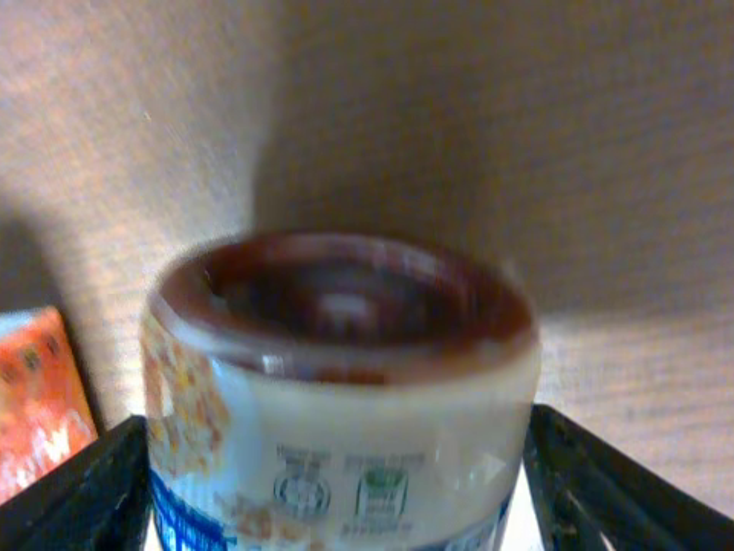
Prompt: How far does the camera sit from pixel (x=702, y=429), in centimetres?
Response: approx. 12.5 cm

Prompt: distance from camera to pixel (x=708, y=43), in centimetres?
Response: approx. 10.0 cm

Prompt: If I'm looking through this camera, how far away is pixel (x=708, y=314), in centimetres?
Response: approx. 11.7 cm

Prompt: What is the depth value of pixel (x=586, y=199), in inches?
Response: approx. 4.4 in

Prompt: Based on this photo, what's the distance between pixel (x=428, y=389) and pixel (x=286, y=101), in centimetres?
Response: approx. 7.4 cm

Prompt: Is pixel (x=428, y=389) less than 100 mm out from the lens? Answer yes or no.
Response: yes

